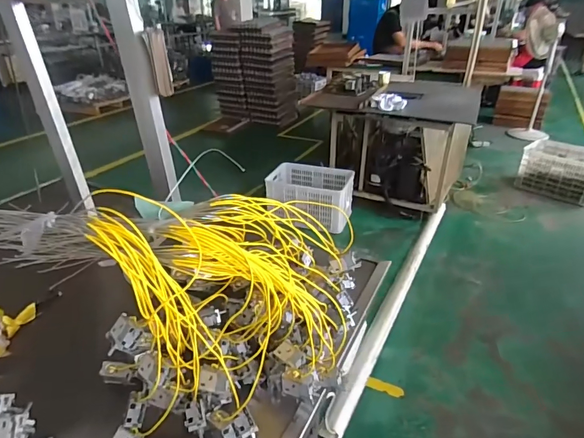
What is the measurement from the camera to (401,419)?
1.375 meters

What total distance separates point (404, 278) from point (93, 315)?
1.481 meters

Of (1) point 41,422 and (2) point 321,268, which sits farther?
(2) point 321,268

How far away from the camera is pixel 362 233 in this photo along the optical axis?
2.235 meters

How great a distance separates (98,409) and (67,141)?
646mm

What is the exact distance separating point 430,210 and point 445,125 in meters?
0.481

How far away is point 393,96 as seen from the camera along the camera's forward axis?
2252 mm

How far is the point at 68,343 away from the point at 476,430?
1.308m

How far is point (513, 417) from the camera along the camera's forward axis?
1313 mm

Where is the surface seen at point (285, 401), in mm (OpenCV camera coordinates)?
(-11, 304, 651)

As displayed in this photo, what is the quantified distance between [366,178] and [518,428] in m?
1.573

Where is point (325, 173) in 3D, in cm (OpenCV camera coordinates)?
(21.7, -29.1, 256.4)

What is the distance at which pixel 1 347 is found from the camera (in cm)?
71.0

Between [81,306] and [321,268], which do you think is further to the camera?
[81,306]

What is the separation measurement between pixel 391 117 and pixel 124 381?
195.7 cm

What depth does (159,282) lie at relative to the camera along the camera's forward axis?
519 mm

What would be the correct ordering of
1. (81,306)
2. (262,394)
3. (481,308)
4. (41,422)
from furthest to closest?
(481,308), (81,306), (262,394), (41,422)

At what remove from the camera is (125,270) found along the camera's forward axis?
0.497 metres

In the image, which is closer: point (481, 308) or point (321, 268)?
point (321, 268)

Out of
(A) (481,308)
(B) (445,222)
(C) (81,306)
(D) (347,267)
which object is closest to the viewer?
(D) (347,267)

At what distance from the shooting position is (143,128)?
0.792m

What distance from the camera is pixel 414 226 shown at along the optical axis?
235.8cm

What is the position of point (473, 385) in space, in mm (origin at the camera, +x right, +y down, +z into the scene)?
(652, 596, 1423)
